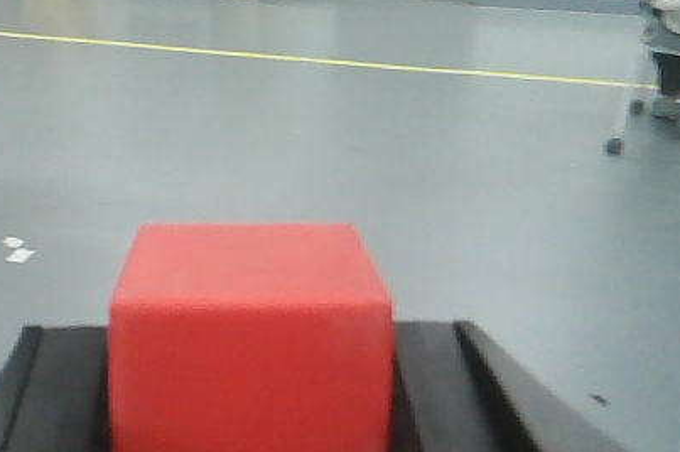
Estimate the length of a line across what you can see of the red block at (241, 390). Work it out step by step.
Physical size: about 3.2 cm
Endpoints: (110, 390), (390, 390)
Size in the image = 390 - 110 = 280 px
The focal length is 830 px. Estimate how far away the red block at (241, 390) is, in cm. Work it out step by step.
Distance from the camera = focal length * physical size / size in the image = 830 * 3.2 / 280 = 9.5 cm
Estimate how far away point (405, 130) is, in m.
3.005
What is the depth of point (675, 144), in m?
2.908
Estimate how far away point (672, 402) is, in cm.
165.4
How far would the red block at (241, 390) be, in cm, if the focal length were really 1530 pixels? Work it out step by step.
Distance from the camera = focal length * physical size / size in the image = 1530 * 3.2 / 280 = 17.5 cm
